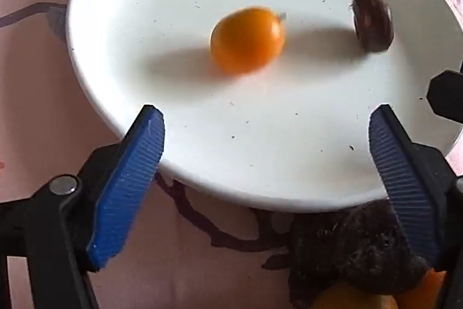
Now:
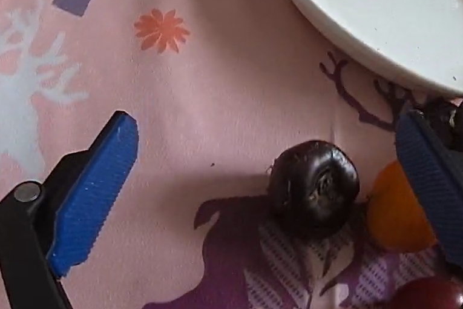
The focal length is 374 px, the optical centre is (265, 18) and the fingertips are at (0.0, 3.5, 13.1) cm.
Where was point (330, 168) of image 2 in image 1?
out of view
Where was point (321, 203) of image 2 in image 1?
out of view
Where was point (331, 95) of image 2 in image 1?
[170, 220]
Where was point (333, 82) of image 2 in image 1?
[173, 200]
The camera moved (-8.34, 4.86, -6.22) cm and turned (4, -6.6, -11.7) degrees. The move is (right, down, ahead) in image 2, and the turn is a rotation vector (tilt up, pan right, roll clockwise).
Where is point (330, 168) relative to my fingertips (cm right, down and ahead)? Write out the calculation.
In image 1: out of view, so can't triangulate
Depth by eye ~ 14.4 cm
Right of the camera ~ 2.7 cm
Down from the camera ~ 6.2 cm
From the fingertips = (right, down, depth) - fingertips = (2.7, 6.2, 14.4) - (0.0, 3.5, 13.1) = (2.7, 2.7, 1.3) cm
Between the fingers? no
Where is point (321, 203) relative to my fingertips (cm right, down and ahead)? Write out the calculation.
In image 1: out of view, so can't triangulate
Depth by eye ~ 13.6 cm
Right of the camera ~ 2.2 cm
Down from the camera ~ 7.4 cm
From the fingertips = (right, down, depth) - fingertips = (2.2, 7.4, 13.6) - (0.0, 3.5, 13.1) = (2.2, 3.9, 0.5) cm
Between the fingers? no
